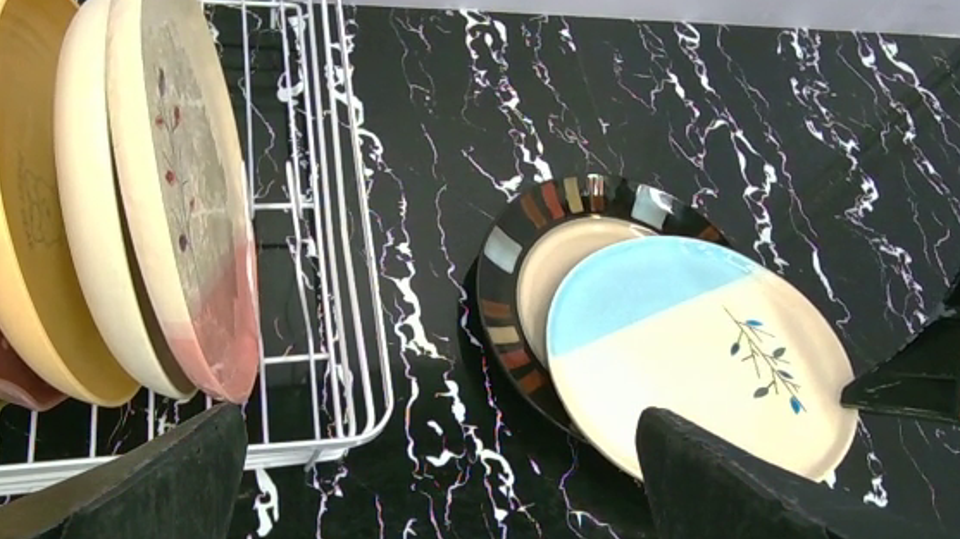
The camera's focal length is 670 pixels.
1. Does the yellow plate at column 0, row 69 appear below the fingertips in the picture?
no
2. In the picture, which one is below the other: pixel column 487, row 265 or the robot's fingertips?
the robot's fingertips
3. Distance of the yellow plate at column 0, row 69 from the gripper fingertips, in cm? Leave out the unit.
22
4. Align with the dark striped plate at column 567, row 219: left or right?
right
